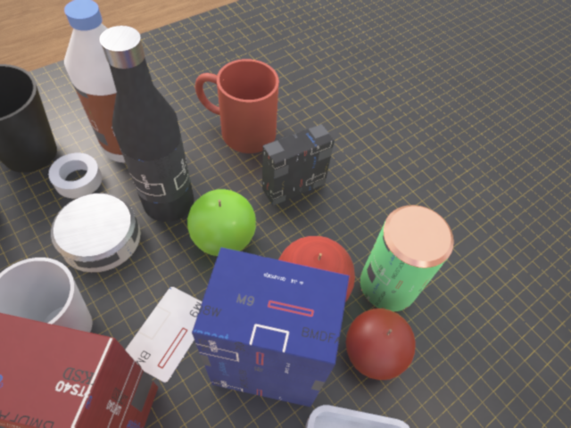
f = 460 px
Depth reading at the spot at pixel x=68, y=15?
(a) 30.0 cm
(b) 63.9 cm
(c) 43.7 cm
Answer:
c
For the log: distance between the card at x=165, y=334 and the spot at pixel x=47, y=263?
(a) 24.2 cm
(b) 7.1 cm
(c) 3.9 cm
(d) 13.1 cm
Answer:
d
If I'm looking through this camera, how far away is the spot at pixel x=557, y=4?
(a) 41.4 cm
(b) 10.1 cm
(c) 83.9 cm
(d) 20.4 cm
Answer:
c
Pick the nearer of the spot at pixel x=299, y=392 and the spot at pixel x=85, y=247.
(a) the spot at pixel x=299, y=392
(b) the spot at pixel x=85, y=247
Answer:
a
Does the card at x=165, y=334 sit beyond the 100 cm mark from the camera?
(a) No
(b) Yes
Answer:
a
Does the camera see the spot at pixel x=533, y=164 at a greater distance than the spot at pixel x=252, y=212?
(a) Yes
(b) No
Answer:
a
